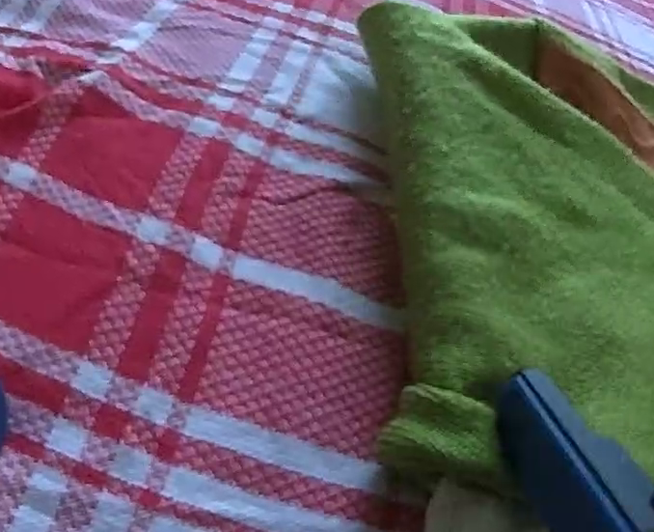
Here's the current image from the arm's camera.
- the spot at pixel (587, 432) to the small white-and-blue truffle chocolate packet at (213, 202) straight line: Not in the image
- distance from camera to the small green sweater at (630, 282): 15.4 cm
